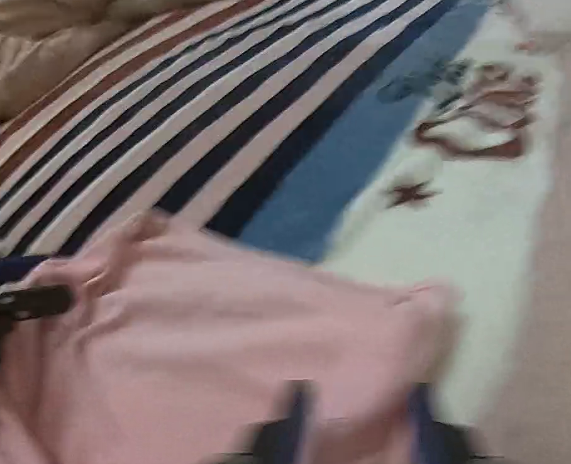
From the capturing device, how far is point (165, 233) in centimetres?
25.1

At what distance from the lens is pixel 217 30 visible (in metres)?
0.68

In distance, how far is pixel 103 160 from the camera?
0.40 metres

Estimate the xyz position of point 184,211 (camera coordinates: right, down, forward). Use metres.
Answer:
(-0.082, -0.018, 0.308)

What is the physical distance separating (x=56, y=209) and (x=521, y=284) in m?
0.42

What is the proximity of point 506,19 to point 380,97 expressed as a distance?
44.4cm

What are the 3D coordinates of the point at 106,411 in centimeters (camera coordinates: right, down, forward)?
(-10.5, 9.3, 18.3)

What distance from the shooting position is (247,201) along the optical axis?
301mm

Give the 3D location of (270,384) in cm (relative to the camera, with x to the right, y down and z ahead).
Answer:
(-0.9, 7.4, 17.9)

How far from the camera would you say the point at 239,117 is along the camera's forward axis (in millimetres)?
401

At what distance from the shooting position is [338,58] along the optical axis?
479mm

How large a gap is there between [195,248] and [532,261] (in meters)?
0.21

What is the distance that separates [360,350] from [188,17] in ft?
2.91

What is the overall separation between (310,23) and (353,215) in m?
0.50

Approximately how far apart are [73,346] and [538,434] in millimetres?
267

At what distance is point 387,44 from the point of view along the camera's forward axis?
0.50m

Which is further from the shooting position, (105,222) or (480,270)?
(105,222)

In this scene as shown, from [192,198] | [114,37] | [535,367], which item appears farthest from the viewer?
[114,37]

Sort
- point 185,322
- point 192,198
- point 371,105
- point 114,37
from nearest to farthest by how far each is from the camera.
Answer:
point 185,322, point 192,198, point 371,105, point 114,37

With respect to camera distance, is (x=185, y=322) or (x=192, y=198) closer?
(x=185, y=322)

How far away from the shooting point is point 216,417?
0.17 m

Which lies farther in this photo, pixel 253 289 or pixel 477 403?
pixel 253 289

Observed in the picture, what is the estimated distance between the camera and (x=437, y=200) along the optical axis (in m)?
0.27
